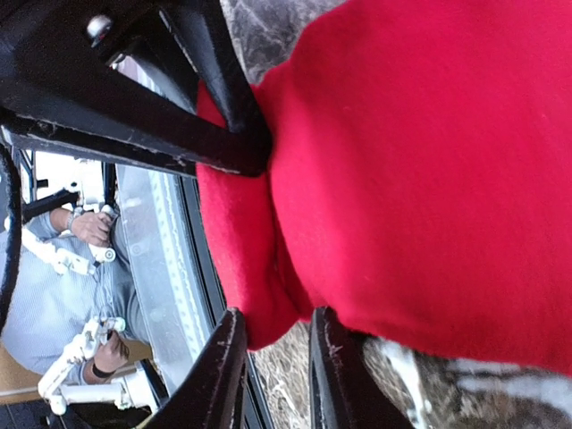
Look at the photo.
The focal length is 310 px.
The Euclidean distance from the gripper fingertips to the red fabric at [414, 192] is 4.9 cm.
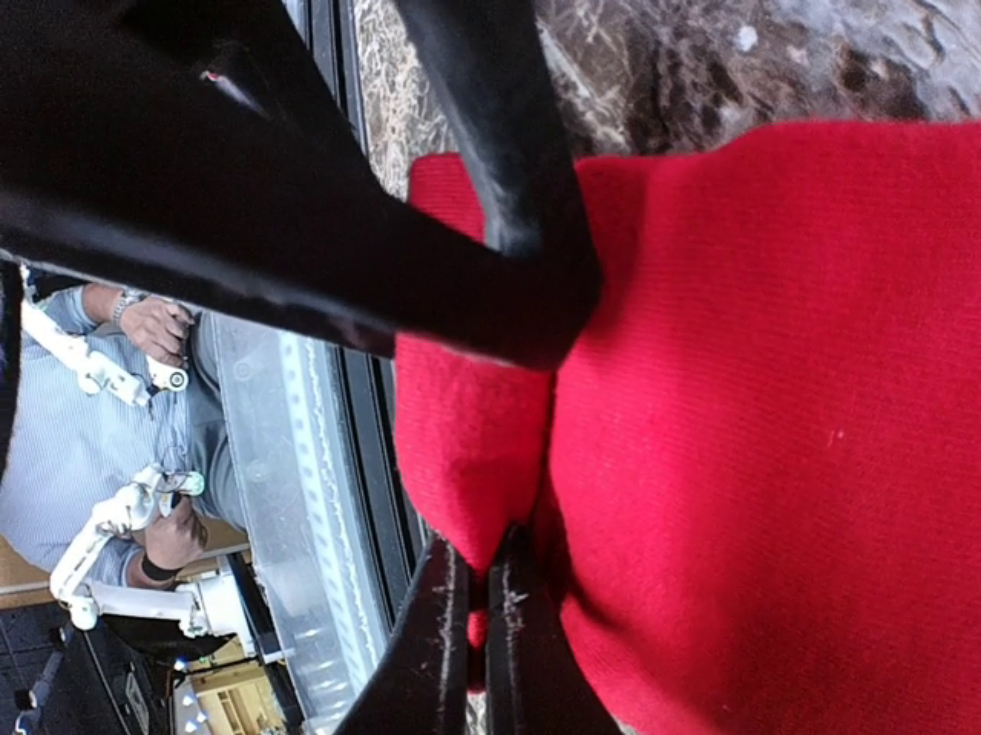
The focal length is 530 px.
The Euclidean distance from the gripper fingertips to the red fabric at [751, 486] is 4.5 cm.
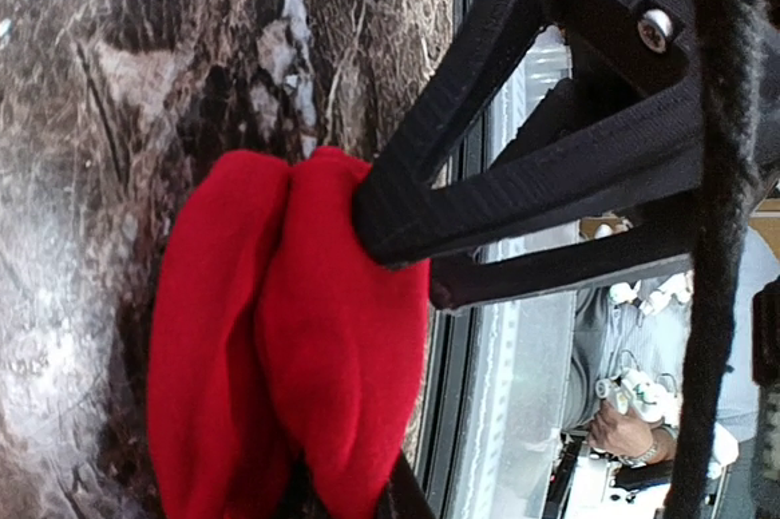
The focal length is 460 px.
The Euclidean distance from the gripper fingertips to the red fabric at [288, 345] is 3.6 cm.
